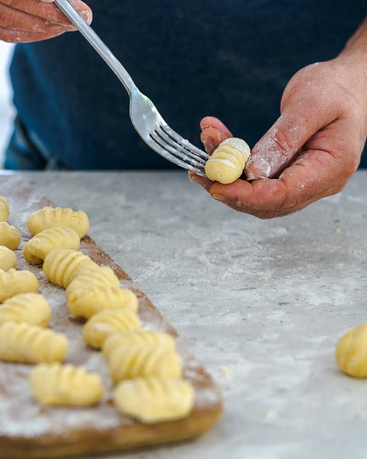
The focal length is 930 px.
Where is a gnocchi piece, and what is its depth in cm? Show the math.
Location: (154, 399)
Edges: (113, 398), (194, 399)
Size in pixels = sqrt((194 - 113)^2 + (399 - 398)^2) = 81 px
Physical size: about 3.5 cm
Depth = focal length * physical size / size in pixels = 930 * 3.5 / 81 = 40.2 cm
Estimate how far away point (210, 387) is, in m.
0.430
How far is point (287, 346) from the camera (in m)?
0.492
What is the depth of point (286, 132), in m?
0.591
